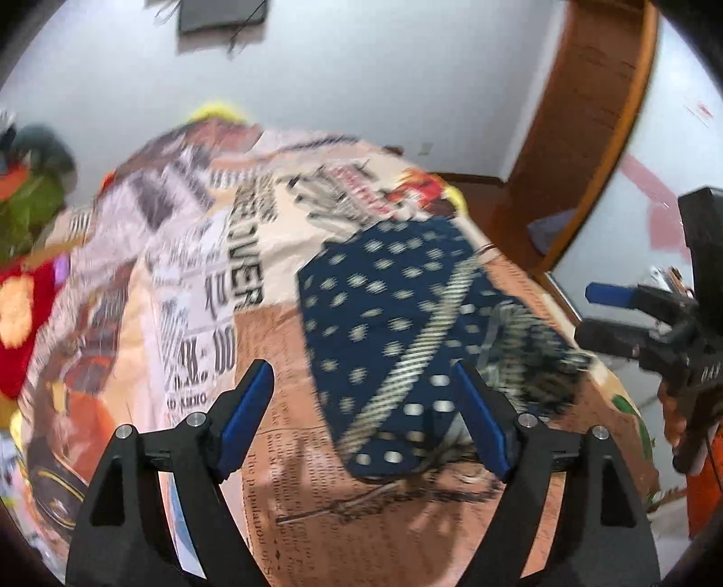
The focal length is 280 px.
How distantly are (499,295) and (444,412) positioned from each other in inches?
4.68

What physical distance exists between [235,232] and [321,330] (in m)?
0.203

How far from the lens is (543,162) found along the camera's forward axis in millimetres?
1550

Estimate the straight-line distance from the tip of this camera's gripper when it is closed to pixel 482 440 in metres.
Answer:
0.070

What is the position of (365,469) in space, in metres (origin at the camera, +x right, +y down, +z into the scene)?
(0.002, 0.122, 0.162)

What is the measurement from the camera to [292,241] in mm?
341

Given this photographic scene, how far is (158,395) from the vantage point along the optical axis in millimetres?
252

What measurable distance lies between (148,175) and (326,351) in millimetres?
552

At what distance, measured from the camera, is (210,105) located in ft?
3.127

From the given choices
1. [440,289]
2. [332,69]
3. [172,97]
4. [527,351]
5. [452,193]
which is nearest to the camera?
[527,351]

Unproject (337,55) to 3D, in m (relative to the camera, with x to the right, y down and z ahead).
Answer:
(-0.122, -1.151, 0.989)

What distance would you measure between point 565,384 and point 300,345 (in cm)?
24.9

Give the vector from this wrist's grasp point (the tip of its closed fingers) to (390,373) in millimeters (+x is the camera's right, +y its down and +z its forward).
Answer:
(19, 23, 56)

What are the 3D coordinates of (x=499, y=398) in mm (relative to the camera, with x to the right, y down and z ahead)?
(47, 37, 81)

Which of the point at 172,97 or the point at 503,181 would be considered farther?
the point at 503,181

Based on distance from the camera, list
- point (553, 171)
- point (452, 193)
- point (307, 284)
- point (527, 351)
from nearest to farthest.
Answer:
point (527, 351) → point (307, 284) → point (452, 193) → point (553, 171)

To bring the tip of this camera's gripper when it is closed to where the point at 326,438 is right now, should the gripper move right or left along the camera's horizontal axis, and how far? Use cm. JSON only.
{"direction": "left", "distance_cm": 3.2}

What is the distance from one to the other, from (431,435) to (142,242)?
0.514 m

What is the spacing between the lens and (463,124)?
154.5cm

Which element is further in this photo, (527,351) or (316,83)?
(316,83)

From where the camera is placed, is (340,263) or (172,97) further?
(172,97)

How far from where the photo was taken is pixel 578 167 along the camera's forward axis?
4.210 ft

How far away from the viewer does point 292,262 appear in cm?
34.2

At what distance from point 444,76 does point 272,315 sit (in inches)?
66.73

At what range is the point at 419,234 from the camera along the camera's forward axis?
0.270 m

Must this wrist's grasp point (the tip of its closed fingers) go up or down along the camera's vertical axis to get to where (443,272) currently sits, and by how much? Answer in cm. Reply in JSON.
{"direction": "up", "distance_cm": 5.1}

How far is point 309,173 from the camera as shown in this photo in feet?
1.510
